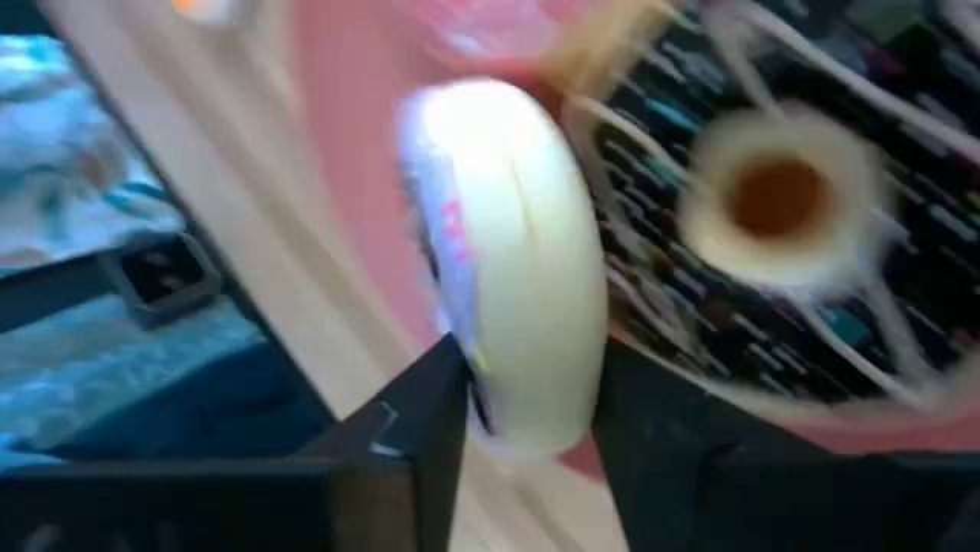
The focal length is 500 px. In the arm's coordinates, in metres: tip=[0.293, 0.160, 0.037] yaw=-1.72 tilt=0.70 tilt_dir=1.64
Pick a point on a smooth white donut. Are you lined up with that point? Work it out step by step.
Smooth white donut: pixel (513, 330)
Where the gripper would land if it went straight down: (532, 358)
Gap right in the picture ≈ 0.007 m (measured in the arm's xy plane; from this camera angle, the point appears left of the landing spot)
Gap up in the picture ≈ 0.020 m
Picture right, in the arm's axes = (cos(yaw), sin(yaw)) = (cos(-1.72), sin(-1.72)) = (-0.149, -0.989)
Picture up, in the arm's axes = (-sin(yaw), cos(yaw)) = (0.989, -0.149)
Move = gap right × picture right + gap up × picture up = 0.007 × (-0.149, -0.989) + 0.020 × (0.989, -0.149) = (0.019, -0.010) m
Goal = tip + move = (0.293, 0.160) + (0.019, -0.010) = (0.312, 0.150) m
Length of the move = √(0.019² + (-0.010)²) = 0.021 m
Lined up (within 0.02 m)? 0.021 ≥ 0.02, so no
